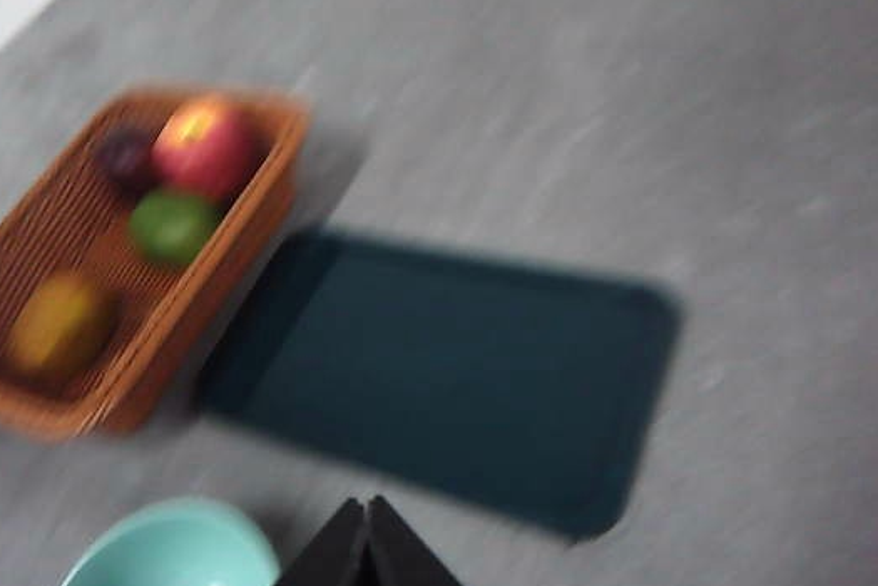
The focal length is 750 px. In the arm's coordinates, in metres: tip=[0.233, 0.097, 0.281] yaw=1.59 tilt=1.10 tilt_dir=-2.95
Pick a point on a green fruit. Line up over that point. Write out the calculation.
Green fruit: pixel (173, 225)
Spot straight below the gripper: below the picture
Offset right in the picture ~ -0.191 m
Offset up in the picture ~ 0.328 m
Picture right, in the arm's axes = (cos(yaw), sin(yaw)) = (cos(1.59), sin(1.59)) = (-0.019, 1.000)
Picture up, in the arm's axes = (-sin(yaw), cos(yaw)) = (-1.000, -0.019)
Move = offset right * picture right + offset up * picture up = -0.191 * (-0.019, 1.000) + 0.328 * (-1.000, -0.019) = (-0.324, -0.197) m
Target = tip + move = (0.233, 0.097) + (-0.324, -0.197) = (-0.091, -0.100) m
Length of the move = sqrt((-0.324)**2 + (-0.197)**2) = 0.379 m
Already lined up (within 0.02 m)? 0.379 >= 0.02, so no
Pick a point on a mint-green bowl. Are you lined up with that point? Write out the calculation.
Mint-green bowl: pixel (184, 568)
Spot straight below the gripper: below the picture
Offset right in the picture ~ -0.172 m
Offset up in the picture ~ 0.109 m
Picture right, in the arm's axes = (cos(yaw), sin(yaw)) = (cos(1.59), sin(1.59)) = (-0.019, 1.000)
Picture up, in the arm's axes = (-sin(yaw), cos(yaw)) = (-1.000, -0.019)
Move = offset right * picture right + offset up * picture up = -0.172 * (-0.019, 1.000) + 0.109 * (-1.000, -0.019) = (-0.106, -0.174) m
Target = tip + move = (0.233, 0.097) + (-0.106, -0.174) = (0.127, -0.077) m
Length of the move = sqrt((-0.106)**2 + (-0.174)**2) = 0.204 m
Lined up (within 0.02 m)? 0.204 >= 0.02, so no
